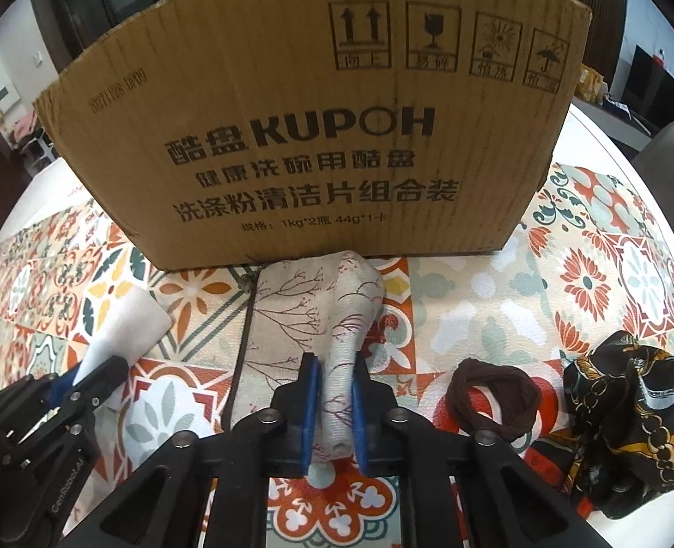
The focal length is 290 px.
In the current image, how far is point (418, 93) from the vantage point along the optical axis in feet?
0.25

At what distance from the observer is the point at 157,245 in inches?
5.81

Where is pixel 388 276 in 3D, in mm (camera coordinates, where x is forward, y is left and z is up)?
(161, -29, -1)

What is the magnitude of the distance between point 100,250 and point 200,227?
176 millimetres

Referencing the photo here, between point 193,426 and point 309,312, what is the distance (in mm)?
91

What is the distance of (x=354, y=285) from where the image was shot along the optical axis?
0.13m

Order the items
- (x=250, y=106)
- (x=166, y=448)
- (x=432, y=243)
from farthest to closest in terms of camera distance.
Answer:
(x=432, y=243)
(x=250, y=106)
(x=166, y=448)

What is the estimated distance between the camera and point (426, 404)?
0.12 meters

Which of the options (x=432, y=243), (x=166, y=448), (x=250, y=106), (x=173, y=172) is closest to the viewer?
(x=166, y=448)

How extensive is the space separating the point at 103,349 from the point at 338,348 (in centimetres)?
14.4

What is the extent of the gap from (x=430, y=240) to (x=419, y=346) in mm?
56

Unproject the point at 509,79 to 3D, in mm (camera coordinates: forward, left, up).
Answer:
(66, -58, 66)

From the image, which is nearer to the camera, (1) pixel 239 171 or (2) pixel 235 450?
(2) pixel 235 450

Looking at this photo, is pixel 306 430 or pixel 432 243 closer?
pixel 306 430

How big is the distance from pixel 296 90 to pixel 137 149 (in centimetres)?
7.0

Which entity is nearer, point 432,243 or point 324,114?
point 324,114

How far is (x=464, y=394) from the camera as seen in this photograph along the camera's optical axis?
108 millimetres

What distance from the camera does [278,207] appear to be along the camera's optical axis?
12.6 centimetres

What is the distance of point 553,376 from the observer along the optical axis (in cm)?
11.8

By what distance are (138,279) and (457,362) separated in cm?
22.5

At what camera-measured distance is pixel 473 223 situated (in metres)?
0.13

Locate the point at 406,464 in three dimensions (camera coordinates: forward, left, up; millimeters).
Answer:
(59, -18, -48)

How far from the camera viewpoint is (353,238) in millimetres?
147
